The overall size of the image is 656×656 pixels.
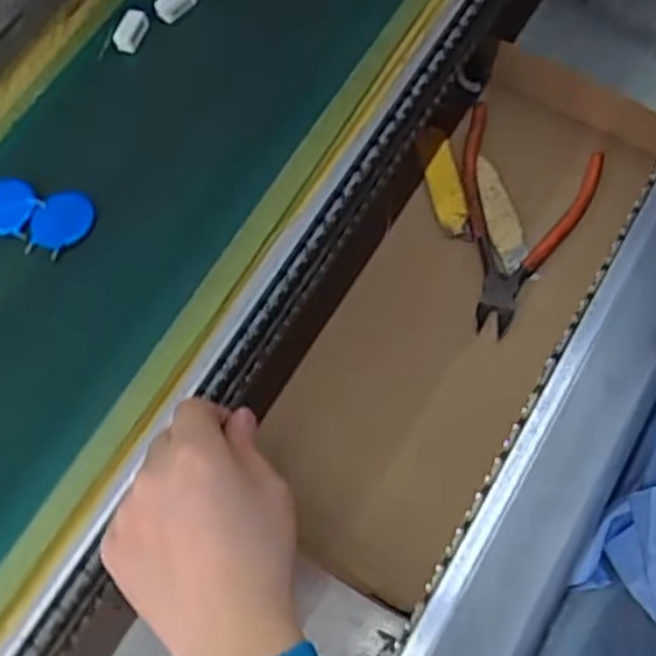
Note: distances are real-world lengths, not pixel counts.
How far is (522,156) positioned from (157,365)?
30.2 cm

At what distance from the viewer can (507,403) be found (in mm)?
490

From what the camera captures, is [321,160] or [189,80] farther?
[189,80]

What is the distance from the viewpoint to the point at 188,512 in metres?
0.315

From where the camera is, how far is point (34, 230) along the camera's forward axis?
44.0cm

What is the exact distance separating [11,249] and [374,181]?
0.199m

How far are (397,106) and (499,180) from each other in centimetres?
11.5

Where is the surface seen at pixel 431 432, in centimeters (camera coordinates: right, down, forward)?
(6.4, 6.4, 48.5)

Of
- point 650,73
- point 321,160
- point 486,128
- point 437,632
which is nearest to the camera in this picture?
point 437,632

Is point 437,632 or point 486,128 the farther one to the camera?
point 486,128

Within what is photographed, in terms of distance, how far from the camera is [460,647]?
0.329 meters

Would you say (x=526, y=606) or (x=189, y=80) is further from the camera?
(x=189, y=80)

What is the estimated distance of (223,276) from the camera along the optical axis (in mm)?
407

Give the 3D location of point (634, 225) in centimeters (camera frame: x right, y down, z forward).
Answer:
(15.7, -5.3, 40.5)

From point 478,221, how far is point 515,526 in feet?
0.786

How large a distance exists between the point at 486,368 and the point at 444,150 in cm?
16.0

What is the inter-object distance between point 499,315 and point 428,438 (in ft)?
0.305

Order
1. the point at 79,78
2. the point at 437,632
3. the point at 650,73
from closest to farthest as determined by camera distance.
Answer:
the point at 437,632, the point at 79,78, the point at 650,73

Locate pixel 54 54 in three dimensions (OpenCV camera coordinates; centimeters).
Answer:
(-15.3, -15.3, 48.6)

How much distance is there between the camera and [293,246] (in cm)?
42.7

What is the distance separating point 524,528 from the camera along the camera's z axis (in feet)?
1.147

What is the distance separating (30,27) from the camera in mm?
490

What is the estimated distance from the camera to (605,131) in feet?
1.826
